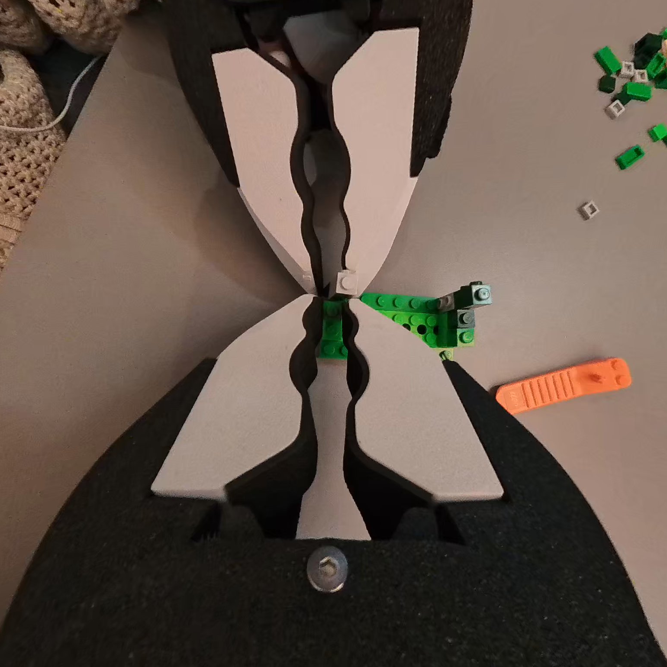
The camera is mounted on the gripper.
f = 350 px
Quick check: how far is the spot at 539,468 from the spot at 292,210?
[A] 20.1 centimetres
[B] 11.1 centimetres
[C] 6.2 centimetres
B
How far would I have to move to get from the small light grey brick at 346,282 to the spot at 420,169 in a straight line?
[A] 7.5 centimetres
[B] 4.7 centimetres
B
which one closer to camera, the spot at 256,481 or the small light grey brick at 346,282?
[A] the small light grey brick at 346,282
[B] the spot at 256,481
B
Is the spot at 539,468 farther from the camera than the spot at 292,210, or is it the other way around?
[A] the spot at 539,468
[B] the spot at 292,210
B
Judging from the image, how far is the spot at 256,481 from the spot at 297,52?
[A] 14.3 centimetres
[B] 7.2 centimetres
A
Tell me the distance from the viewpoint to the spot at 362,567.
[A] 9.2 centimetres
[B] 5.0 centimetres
B
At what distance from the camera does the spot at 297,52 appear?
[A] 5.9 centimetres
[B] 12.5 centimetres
B
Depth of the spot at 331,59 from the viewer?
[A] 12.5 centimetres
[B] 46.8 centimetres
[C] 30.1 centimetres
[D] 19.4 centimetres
A
